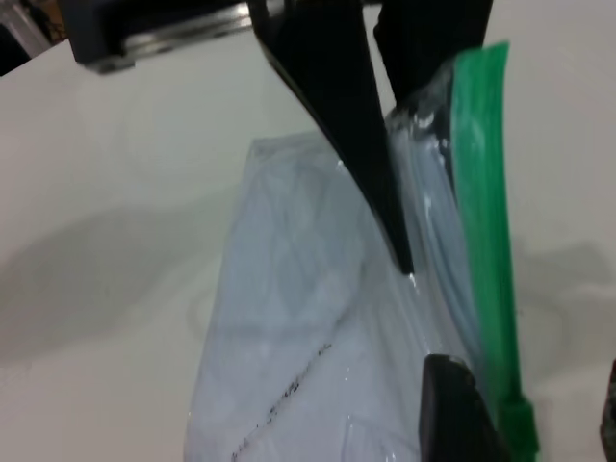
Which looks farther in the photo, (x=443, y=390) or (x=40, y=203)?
(x=40, y=203)

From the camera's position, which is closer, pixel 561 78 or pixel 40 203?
pixel 561 78

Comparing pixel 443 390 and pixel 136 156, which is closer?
pixel 443 390

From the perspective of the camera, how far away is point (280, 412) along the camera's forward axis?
303 millimetres

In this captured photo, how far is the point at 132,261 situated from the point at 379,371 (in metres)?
0.200

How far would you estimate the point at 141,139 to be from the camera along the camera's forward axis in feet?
1.608

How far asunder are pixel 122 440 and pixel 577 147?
308mm

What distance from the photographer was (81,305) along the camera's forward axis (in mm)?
401

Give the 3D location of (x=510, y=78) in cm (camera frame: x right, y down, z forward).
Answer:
(13.9, -10.5, 39.4)

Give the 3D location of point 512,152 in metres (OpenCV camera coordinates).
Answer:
(0.127, -0.051, 0.357)

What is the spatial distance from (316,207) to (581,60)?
19.9 cm

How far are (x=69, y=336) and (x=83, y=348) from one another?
0.017 meters

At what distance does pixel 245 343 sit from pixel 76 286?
15.0cm

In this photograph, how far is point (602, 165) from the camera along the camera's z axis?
33.1 cm

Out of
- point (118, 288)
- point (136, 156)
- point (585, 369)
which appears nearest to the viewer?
point (585, 369)

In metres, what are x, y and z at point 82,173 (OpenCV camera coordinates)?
(-0.184, -0.052, 0.491)

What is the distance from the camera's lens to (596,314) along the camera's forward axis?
28.3cm

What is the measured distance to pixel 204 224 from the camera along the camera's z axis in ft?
1.332

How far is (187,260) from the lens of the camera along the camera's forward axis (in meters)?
0.392

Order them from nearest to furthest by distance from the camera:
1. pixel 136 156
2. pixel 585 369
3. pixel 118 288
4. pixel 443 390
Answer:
pixel 443 390, pixel 585 369, pixel 118 288, pixel 136 156

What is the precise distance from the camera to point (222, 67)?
51.0cm

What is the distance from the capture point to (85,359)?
373mm

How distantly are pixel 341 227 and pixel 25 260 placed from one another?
0.834ft
